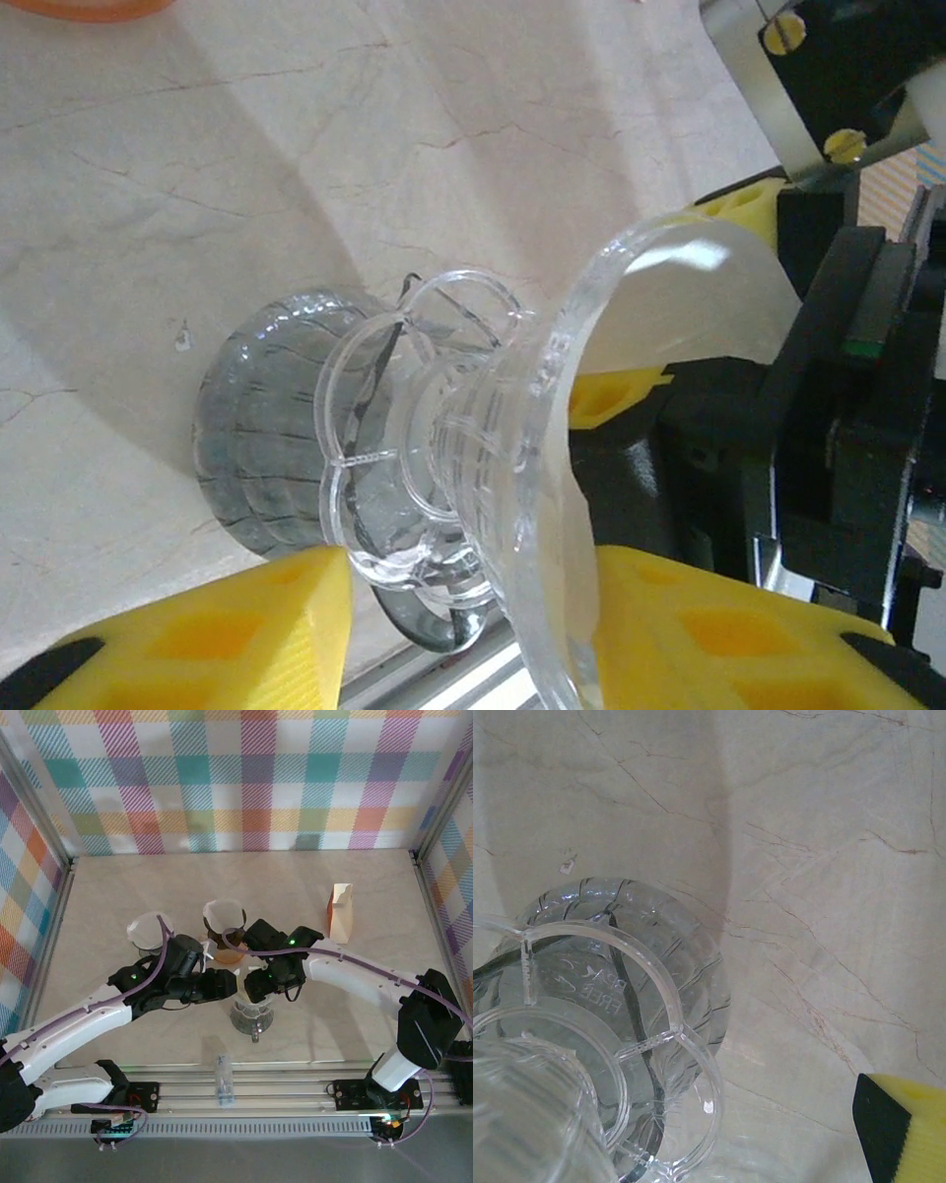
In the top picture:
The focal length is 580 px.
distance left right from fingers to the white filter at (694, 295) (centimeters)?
5 cm to the right
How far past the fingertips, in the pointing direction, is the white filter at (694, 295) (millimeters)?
49 mm
